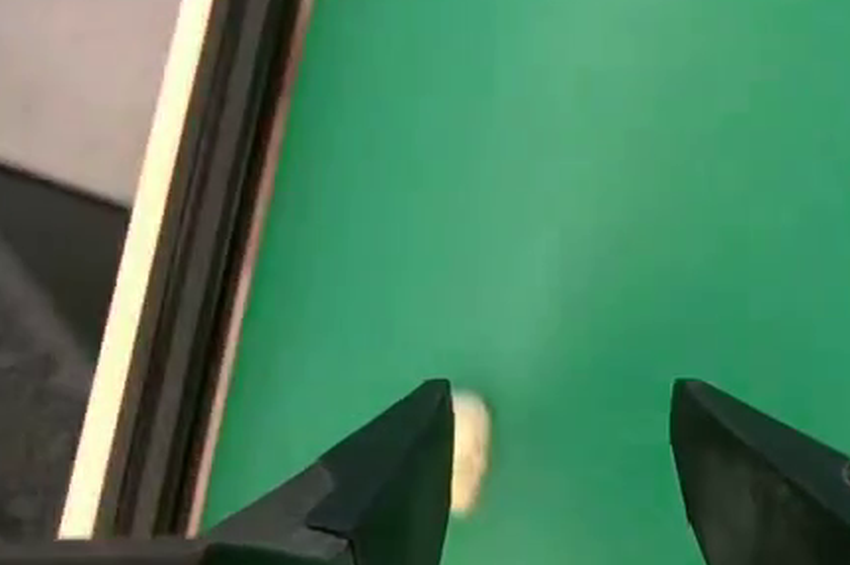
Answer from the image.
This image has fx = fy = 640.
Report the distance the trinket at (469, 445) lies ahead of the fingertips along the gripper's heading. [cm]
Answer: 6.7 cm
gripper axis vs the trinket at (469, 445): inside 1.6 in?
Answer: no
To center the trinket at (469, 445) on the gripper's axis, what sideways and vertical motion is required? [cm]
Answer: 2.0 cm left, 5.0 cm down
